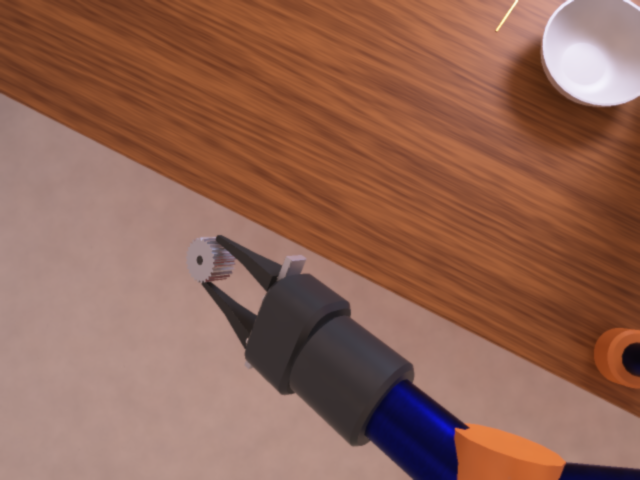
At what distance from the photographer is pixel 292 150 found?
60.2cm

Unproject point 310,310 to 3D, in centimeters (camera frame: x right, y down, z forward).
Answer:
(-0.6, 4.2, 27.1)

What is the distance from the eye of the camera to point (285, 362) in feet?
0.906

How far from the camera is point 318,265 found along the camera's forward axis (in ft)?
4.043

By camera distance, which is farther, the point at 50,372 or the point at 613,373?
the point at 50,372

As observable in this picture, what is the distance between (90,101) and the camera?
0.608 meters

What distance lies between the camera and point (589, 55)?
0.615 m

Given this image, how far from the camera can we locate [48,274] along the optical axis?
4.017ft

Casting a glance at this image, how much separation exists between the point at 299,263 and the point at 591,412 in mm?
1239

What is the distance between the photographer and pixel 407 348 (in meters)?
1.210

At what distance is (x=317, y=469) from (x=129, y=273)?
72.4cm

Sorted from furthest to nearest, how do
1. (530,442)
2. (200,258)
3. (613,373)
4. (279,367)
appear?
(613,373)
(200,258)
(279,367)
(530,442)

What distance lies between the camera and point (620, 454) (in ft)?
3.886

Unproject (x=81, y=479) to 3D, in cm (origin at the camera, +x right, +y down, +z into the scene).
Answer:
(-62.0, 62.2, 116.8)

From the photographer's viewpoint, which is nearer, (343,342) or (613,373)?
(343,342)

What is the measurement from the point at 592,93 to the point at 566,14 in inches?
4.34

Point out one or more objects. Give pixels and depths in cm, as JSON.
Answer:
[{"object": "bowl", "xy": [594, 51], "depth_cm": 61.6}]

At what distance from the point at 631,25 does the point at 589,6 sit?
6.1cm
